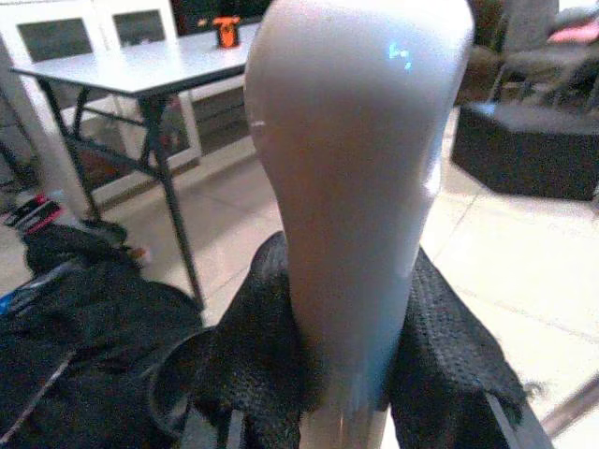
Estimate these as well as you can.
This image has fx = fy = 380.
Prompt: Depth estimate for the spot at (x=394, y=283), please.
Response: 5.8 cm.

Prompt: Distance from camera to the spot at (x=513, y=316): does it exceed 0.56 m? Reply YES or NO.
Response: YES.

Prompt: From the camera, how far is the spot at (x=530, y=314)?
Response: 102.4 cm.

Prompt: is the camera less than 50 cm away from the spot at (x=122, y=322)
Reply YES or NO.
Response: NO.

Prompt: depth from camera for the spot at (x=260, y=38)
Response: 6.6 cm.

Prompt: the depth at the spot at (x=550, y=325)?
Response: 99.1 cm.

